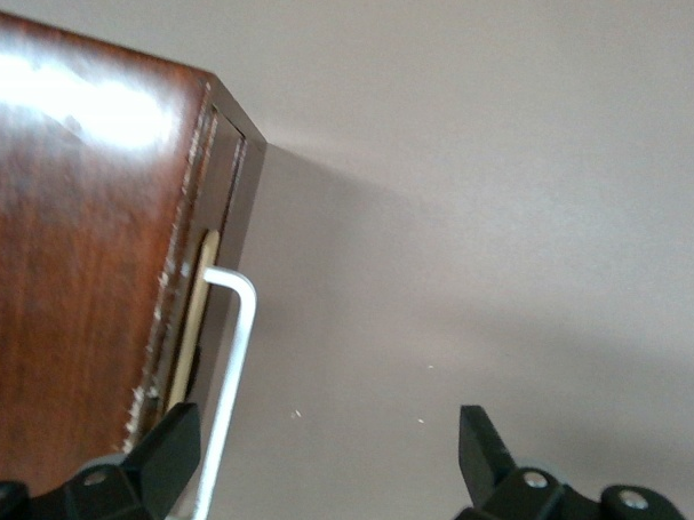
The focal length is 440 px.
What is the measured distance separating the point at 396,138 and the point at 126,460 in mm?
339

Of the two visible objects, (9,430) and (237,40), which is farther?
(237,40)

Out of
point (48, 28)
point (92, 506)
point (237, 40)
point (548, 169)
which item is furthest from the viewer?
point (548, 169)

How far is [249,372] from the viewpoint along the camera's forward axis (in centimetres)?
41.4

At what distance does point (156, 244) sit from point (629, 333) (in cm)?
44.5

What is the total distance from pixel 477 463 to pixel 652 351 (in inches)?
16.35

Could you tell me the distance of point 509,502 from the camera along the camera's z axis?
98mm

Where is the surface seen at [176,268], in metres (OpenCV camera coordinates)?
(-0.076, 0.004, 0.200)

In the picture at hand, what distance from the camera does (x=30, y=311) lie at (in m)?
0.189

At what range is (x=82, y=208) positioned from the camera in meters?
0.186

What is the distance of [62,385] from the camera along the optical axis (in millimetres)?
193

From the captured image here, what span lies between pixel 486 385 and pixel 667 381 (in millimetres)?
191

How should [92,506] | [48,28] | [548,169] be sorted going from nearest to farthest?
[92,506], [48,28], [548,169]

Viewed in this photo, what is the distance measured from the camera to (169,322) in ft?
0.692

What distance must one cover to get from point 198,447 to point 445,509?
0.372 meters

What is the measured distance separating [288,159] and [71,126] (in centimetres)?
22.4

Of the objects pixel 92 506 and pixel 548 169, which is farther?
pixel 548 169

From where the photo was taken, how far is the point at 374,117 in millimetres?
394

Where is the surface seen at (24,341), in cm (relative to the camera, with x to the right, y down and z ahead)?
(-13.7, 3.5, 19.0)

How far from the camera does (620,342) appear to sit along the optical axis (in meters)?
0.434

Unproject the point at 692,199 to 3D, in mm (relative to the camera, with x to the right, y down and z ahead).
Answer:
(338, -59, 422)

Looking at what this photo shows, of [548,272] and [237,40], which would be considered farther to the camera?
[548,272]

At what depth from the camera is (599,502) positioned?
0.098 metres
